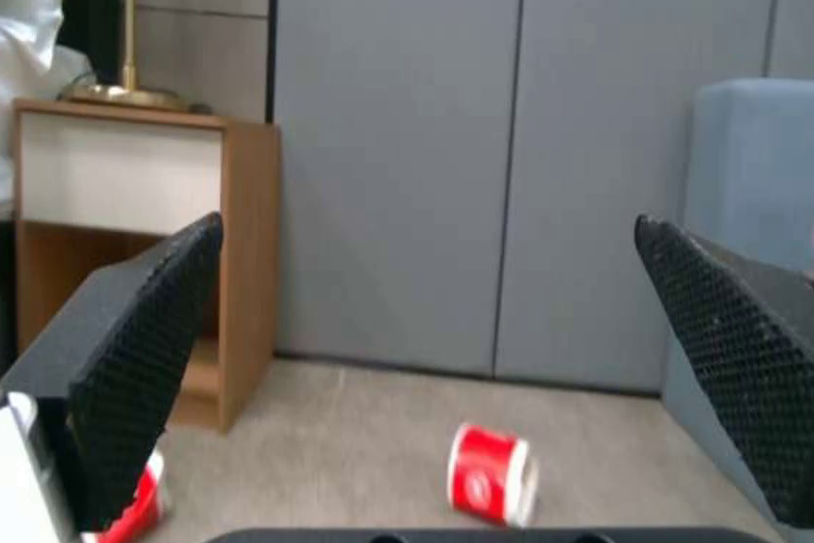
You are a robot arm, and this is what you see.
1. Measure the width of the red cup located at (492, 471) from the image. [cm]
Maybe 13.2 centimeters.
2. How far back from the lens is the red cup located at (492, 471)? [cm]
The red cup located at (492, 471) sits about 68.3 centimeters away.
